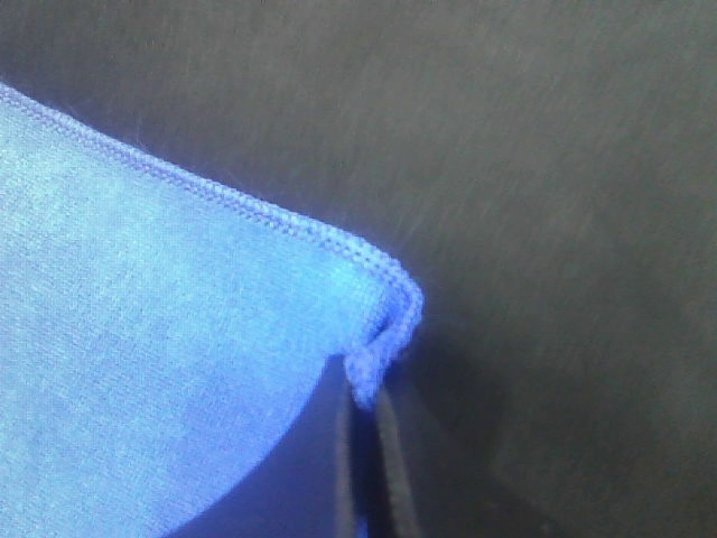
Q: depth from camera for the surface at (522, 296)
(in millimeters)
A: about 253 millimeters
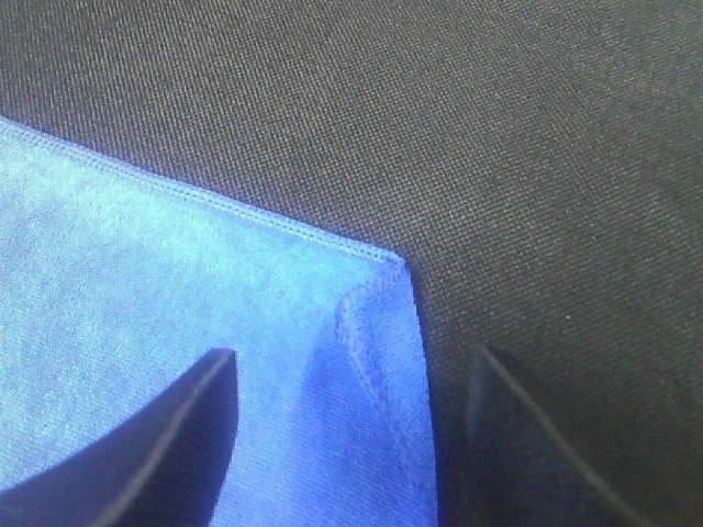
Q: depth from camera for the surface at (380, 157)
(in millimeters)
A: about 172 millimeters
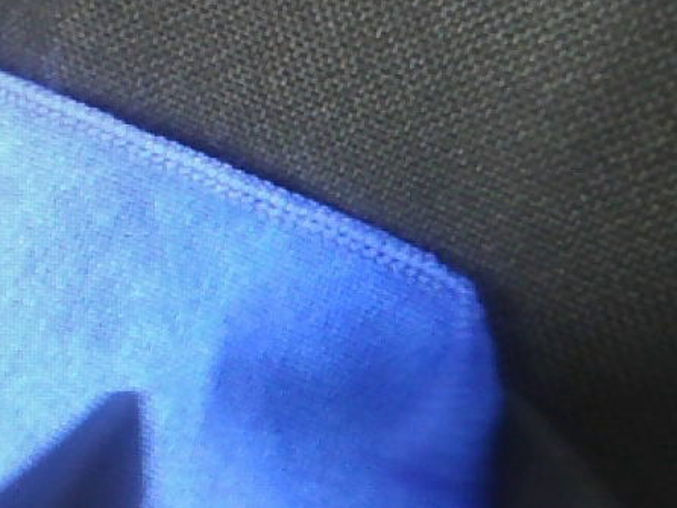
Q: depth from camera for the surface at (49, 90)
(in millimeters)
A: about 132 millimeters
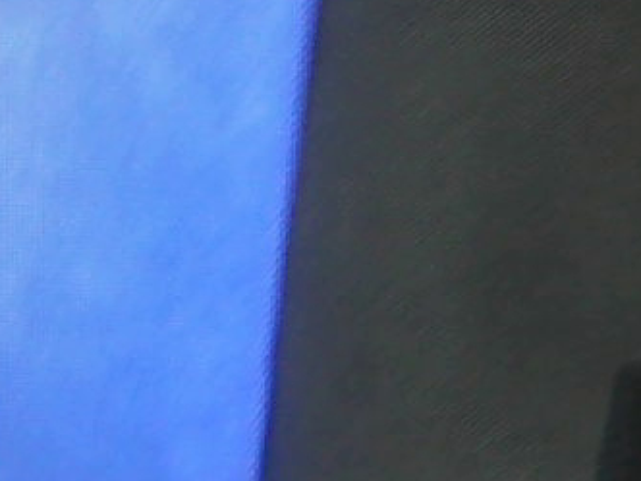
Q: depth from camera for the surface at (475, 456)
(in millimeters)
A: about 316 millimeters
